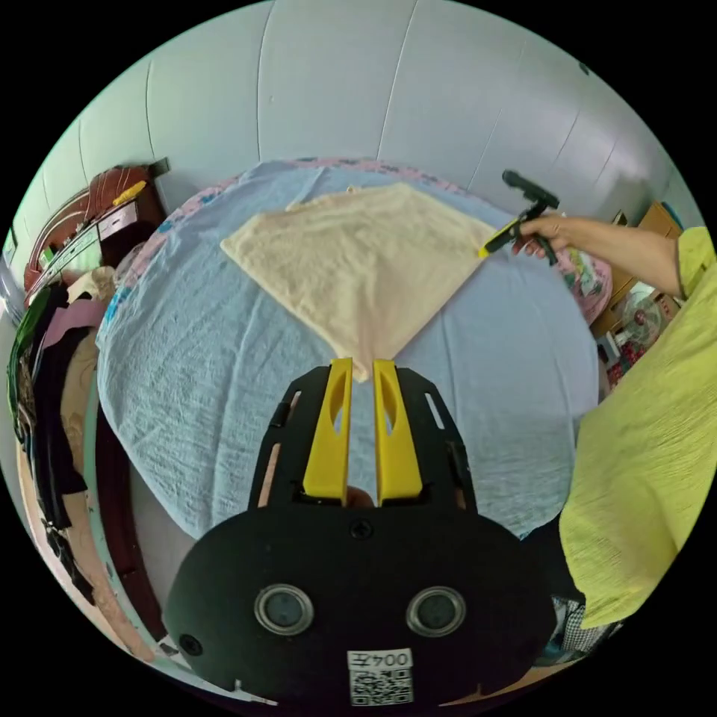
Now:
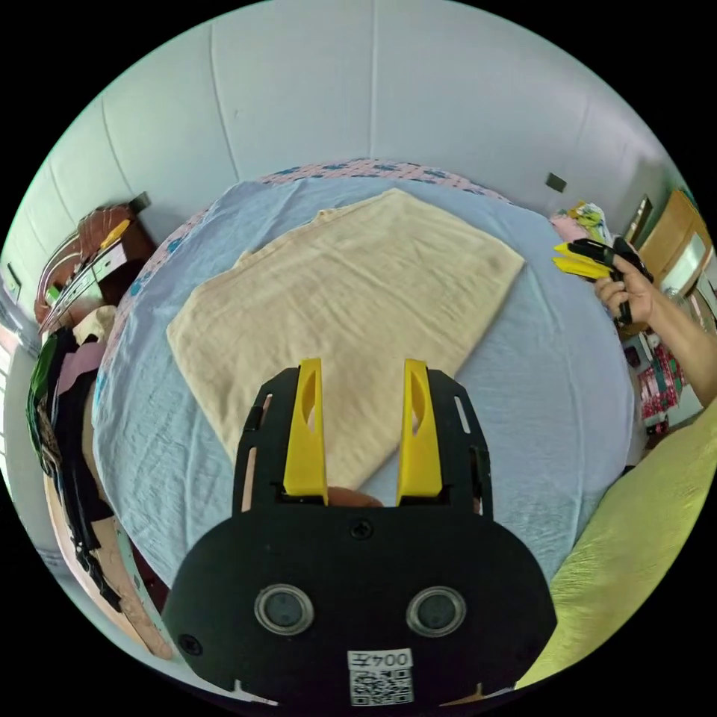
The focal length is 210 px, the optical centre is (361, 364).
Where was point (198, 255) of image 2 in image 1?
[240, 203]
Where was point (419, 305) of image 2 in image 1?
[429, 249]
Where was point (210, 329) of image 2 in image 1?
[272, 241]
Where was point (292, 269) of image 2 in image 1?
[337, 216]
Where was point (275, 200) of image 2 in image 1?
[305, 177]
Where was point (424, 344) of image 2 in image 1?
[435, 268]
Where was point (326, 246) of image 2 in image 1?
[359, 207]
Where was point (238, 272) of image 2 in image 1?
[290, 212]
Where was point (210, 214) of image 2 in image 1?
[245, 179]
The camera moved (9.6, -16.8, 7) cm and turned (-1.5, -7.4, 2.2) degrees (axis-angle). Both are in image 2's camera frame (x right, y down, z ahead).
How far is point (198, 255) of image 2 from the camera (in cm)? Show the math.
In image 1: (240, 203)
Lens distortion: too large to triangulate
Depth ≈ 35.8 cm
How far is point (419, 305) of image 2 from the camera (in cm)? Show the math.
In image 1: (429, 249)
Lens distortion: too large to triangulate
Depth ≈ 28.4 cm
